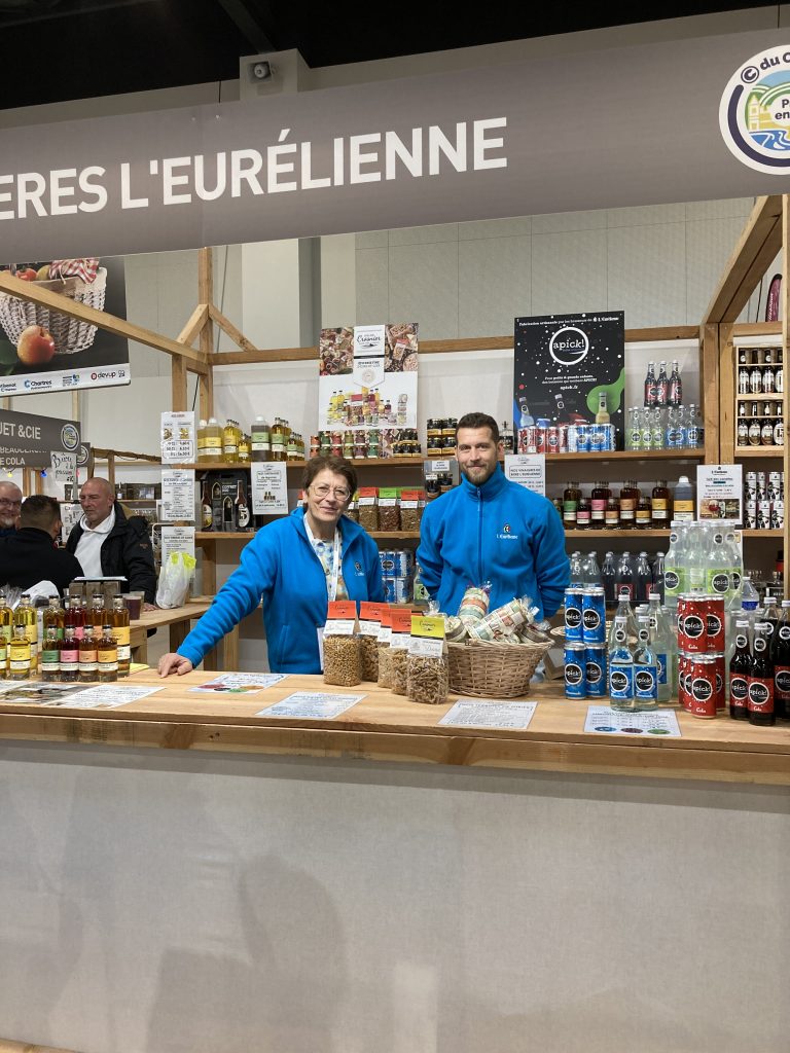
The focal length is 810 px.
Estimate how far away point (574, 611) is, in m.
2.031
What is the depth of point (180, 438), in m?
5.020
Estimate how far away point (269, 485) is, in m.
5.102
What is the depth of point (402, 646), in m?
2.158
